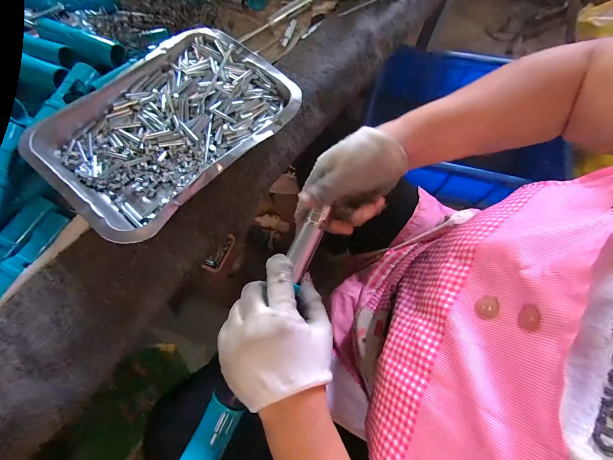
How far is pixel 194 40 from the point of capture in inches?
14.08

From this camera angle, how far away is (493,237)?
22.4 cm

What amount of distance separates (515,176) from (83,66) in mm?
687

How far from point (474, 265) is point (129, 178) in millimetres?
332

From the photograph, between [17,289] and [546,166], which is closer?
[17,289]

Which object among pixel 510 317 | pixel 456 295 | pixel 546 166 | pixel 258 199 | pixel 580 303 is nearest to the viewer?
pixel 580 303

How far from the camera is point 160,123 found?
318 millimetres

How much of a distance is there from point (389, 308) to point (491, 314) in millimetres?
138

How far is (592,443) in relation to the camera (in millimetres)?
131

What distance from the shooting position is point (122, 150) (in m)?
0.31

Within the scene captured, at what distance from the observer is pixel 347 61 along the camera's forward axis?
39.6 centimetres

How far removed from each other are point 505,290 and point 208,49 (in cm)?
39.8

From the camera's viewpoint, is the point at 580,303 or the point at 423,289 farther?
the point at 423,289

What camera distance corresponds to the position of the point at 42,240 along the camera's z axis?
11.14 inches

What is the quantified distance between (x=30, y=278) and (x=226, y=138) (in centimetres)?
22.8

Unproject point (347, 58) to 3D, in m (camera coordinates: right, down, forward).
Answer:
(0.056, -0.235, 0.396)

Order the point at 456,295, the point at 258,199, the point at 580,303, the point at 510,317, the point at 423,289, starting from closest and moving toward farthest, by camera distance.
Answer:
the point at 580,303 → the point at 510,317 → the point at 456,295 → the point at 423,289 → the point at 258,199

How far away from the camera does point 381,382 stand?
23.7cm

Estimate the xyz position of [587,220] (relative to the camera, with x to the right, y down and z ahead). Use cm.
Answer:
(17.7, -0.6, 18.3)

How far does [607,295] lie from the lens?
15.5cm

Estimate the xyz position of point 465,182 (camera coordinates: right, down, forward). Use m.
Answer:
(0.331, -0.098, 0.603)

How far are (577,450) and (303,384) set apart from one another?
0.15m

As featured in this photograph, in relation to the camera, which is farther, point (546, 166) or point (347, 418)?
point (546, 166)
